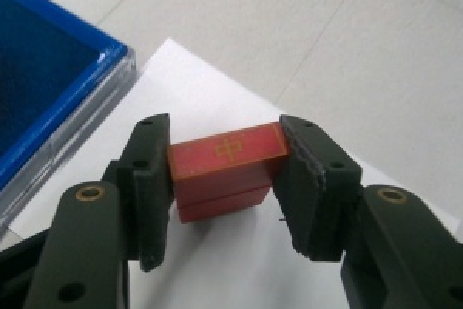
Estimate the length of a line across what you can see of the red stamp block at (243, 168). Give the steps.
Real size: about 2.9 cm
Edges: (174, 185), (283, 159)
Size in pixels = sqrt((283 - 174)^2 + (185 - 159)^2) = 112 px
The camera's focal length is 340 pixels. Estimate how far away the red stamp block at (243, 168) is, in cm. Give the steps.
Distance from the camera = focal length * real size / size in pixels = 340 * 2.9 / 112 = 8.8 cm
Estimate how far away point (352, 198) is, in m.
0.07
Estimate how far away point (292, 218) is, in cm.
8.9
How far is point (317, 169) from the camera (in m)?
0.07
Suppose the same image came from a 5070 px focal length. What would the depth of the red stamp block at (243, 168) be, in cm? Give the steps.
Distance from the camera = focal length * real size / size in pixels = 5070 * 2.9 / 112 = 131.3 cm
